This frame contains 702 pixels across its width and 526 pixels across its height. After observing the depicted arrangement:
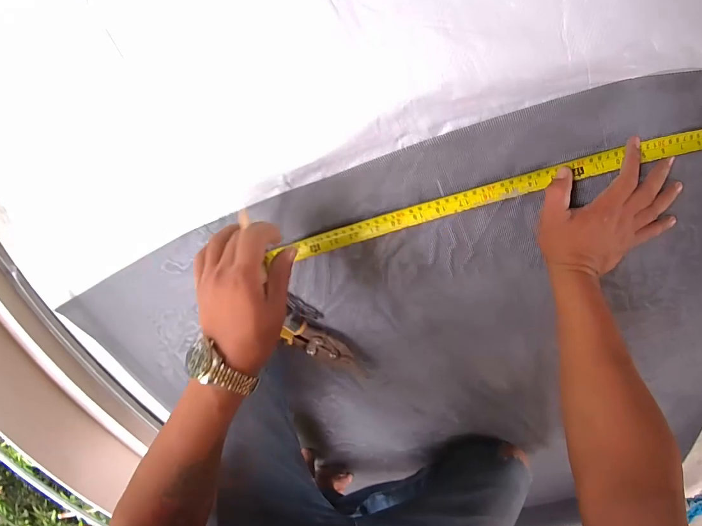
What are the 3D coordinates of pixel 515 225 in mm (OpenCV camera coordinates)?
(178, -42, 399)

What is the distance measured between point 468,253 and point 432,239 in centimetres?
4.6

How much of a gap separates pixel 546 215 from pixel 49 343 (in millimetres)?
1003

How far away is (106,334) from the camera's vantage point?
2.302ft

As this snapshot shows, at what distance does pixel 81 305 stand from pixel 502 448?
85.6cm

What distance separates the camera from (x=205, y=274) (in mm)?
357

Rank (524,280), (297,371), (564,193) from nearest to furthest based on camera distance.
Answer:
(564,193) < (524,280) < (297,371)

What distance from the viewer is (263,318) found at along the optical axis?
349 mm

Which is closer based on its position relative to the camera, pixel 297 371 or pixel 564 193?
pixel 564 193

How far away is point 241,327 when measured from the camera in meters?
0.33

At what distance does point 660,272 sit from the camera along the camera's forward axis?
38.9cm

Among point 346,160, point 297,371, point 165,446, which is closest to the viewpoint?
point 165,446

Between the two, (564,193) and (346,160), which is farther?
(346,160)

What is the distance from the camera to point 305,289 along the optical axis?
0.51m

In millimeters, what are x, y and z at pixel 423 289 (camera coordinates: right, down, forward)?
(89, 33, 480)

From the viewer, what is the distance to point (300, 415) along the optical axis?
66.0 cm

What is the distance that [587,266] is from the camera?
1.186 feet

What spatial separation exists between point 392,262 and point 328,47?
25.3cm

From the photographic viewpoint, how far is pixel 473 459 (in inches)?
24.48

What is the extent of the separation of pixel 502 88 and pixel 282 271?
0.26 meters

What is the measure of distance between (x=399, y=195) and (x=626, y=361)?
0.28 meters

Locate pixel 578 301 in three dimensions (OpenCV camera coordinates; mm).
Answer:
(220, 36, 333)

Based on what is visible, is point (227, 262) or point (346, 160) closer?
point (227, 262)
